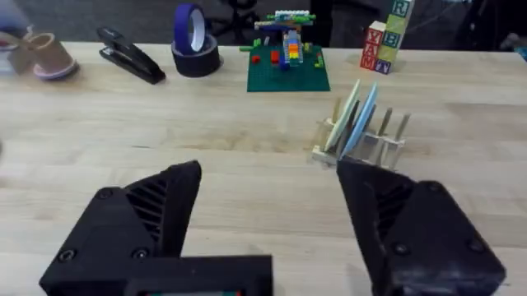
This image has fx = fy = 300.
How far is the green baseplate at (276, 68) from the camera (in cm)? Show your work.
True size ≈ 15.7 cm
Opposite edges: (249, 68), (324, 68)
Apparent size = 324 - 249 = 75 px
Distance = focal length * true size / apparent size = 300 * 15.7 / 75 = 62.8 cm
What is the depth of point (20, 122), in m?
0.535
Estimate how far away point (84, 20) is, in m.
2.675
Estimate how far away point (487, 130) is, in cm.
50.7
